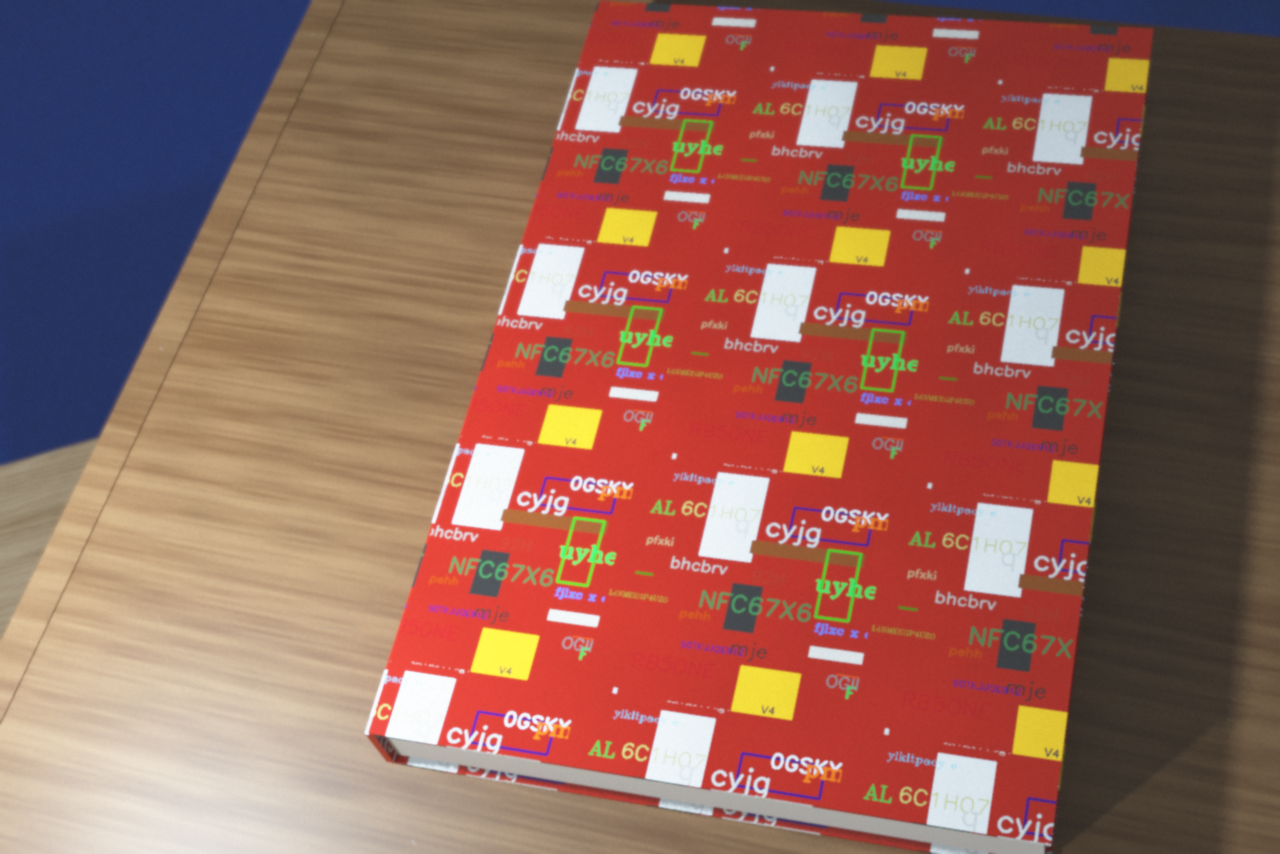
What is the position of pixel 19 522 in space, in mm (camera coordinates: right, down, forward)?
(-331, 51, 994)

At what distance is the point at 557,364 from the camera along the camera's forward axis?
1.505 ft

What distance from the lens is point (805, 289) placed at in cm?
45.8

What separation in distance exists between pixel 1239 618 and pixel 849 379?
103 mm

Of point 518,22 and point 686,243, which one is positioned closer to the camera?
point 686,243

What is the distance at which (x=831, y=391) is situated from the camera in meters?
0.44

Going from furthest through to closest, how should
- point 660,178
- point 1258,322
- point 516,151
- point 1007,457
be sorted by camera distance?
point 516,151 > point 660,178 > point 1258,322 > point 1007,457

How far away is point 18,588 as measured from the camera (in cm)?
97.2

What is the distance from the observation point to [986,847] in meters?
0.39

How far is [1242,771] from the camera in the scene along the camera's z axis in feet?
1.30

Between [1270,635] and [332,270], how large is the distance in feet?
0.85

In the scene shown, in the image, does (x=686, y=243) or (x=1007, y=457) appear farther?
(x=686, y=243)

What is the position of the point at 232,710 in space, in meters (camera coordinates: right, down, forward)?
(-0.097, 0.068, 0.445)

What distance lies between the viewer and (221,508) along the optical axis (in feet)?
1.56

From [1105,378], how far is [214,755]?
0.743ft

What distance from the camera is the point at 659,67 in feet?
1.65

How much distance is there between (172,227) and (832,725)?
2.02m

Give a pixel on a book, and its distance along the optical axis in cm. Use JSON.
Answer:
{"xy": [790, 430], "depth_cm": 43.7}
